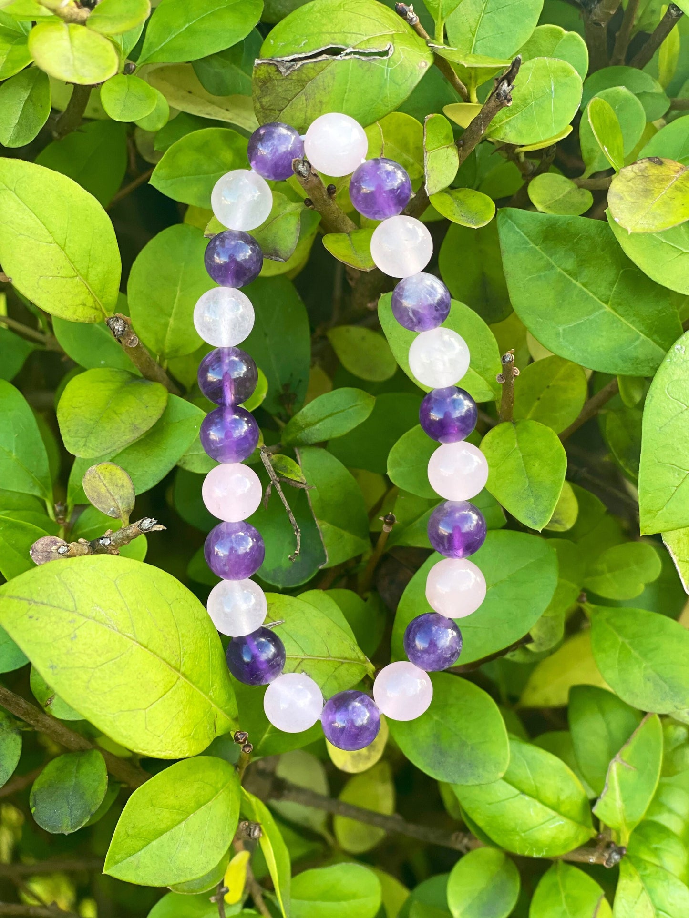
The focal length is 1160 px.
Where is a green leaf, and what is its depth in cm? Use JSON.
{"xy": [530, 804], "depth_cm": 16.2}
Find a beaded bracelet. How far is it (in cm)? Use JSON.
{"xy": [240, 434], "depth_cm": 15.2}
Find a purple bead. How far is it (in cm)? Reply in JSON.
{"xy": [379, 189], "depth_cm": 14.7}
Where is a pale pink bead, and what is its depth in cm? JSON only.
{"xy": [455, 588], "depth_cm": 15.5}
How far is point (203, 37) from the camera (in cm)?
15.1
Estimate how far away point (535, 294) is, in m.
0.151
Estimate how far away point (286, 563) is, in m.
0.164
